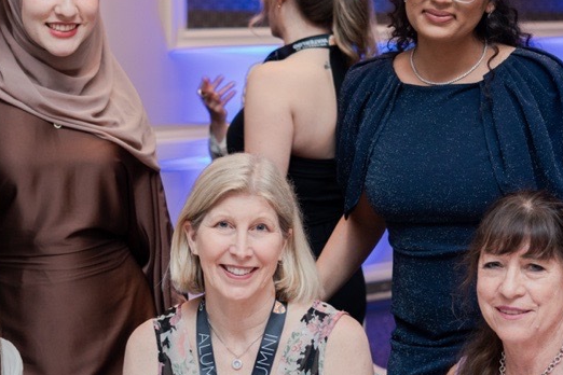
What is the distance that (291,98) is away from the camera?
3.37m

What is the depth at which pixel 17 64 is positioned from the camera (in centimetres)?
286

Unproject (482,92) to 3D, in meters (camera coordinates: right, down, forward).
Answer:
(0.42, -0.20, 2.58)

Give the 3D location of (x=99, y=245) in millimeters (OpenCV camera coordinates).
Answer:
(-425, 135, 2862)

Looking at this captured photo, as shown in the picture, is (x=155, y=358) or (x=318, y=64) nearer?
(x=155, y=358)

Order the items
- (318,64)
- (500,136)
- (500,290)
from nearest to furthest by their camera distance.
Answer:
(500,290) → (500,136) → (318,64)

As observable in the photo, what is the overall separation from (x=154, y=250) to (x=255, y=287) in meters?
0.72

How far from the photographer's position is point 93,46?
2956 millimetres

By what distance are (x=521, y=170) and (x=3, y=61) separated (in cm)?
121

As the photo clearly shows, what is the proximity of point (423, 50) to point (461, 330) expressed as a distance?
602 millimetres

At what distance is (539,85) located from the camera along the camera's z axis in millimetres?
2574

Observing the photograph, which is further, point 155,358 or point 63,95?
point 63,95

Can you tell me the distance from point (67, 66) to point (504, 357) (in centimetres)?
128

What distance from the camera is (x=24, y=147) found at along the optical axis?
278 cm

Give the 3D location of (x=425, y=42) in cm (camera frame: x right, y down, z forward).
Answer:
(31, -31, 265)

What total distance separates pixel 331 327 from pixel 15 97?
3.13ft

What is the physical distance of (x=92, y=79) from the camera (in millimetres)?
2959

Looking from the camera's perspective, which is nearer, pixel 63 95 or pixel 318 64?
pixel 63 95

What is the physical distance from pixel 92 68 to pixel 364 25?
2.86ft

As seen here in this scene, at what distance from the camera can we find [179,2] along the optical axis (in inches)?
219

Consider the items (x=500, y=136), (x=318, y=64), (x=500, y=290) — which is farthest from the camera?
(x=318, y=64)

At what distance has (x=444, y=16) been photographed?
254 centimetres

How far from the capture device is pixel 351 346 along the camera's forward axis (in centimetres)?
235
